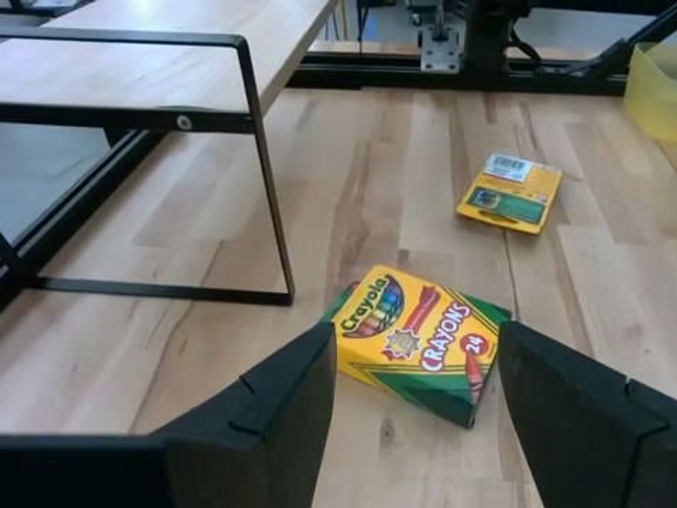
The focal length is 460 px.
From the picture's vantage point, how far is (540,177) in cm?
40.6

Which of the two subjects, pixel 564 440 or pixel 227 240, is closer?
pixel 564 440

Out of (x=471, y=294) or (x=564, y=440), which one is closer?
(x=564, y=440)

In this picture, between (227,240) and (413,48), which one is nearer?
(227,240)

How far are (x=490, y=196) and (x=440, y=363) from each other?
0.622 feet

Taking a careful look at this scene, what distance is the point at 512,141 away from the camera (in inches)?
19.01

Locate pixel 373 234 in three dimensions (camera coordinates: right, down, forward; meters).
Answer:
(0.029, -0.016, 0.379)

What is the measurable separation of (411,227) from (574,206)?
151 mm

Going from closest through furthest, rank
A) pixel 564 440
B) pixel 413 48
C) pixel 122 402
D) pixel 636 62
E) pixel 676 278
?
pixel 564 440
pixel 122 402
pixel 676 278
pixel 636 62
pixel 413 48

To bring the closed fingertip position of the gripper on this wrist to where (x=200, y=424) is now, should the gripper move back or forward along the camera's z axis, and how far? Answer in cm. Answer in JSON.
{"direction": "back", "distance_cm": 4.7}

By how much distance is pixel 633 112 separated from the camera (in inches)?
19.89

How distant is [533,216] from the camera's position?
365mm

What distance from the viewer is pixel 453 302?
0.284 meters

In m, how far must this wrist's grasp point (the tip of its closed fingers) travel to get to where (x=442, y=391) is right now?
0.148

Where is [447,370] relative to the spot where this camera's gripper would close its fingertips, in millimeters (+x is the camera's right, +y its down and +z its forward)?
(41, 44, 140)

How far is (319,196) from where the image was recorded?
42.4cm

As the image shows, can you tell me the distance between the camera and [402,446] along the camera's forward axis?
24.3 centimetres

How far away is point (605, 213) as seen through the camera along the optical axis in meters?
0.382

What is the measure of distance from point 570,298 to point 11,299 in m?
0.402

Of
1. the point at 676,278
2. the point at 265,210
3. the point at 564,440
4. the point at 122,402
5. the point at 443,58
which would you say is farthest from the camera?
the point at 443,58

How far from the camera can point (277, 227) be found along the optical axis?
0.279m

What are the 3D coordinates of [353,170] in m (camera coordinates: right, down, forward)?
(0.016, -0.083, 0.454)

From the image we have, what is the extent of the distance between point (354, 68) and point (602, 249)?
404mm

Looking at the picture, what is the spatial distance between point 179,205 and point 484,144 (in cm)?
31.3

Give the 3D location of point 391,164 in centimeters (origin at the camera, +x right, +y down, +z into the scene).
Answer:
(5.4, -9.0, 46.0)

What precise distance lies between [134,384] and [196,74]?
0.615 ft

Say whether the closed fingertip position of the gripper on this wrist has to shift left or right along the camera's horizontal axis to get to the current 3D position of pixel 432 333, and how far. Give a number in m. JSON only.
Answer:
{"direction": "right", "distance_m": 0.036}
